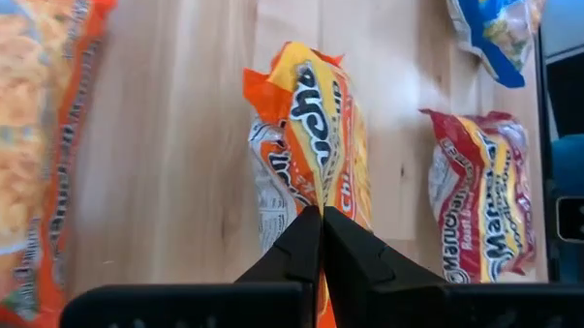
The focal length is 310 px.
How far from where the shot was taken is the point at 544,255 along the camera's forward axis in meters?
0.31

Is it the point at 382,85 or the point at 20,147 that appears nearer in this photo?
the point at 20,147

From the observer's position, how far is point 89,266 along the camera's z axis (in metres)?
0.14

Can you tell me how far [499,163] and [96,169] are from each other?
0.23 m

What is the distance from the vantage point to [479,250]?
7.40 inches

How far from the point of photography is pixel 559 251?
30.7 cm

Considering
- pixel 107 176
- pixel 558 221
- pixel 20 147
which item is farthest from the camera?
pixel 558 221

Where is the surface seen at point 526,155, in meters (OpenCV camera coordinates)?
(0.169, -0.006, 0.225)

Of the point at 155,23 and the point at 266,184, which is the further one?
the point at 155,23

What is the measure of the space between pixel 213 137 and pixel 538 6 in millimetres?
292

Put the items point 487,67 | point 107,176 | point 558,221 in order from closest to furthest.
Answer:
1. point 107,176
2. point 487,67
3. point 558,221

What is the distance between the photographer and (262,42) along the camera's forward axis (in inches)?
7.61

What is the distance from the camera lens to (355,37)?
0.23 metres

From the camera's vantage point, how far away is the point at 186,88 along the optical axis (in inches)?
6.66

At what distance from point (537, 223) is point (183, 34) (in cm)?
35.4

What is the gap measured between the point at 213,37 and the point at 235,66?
20mm

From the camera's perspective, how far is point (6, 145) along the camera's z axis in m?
0.10

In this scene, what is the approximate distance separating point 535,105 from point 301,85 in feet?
1.10

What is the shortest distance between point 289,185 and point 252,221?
0.07 metres

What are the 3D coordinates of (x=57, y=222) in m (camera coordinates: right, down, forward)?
(-0.092, 0.023, 0.122)

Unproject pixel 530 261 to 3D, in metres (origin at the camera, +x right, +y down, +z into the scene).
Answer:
(0.167, 0.069, 0.217)

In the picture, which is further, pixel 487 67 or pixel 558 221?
pixel 558 221

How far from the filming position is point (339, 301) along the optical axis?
0.269ft
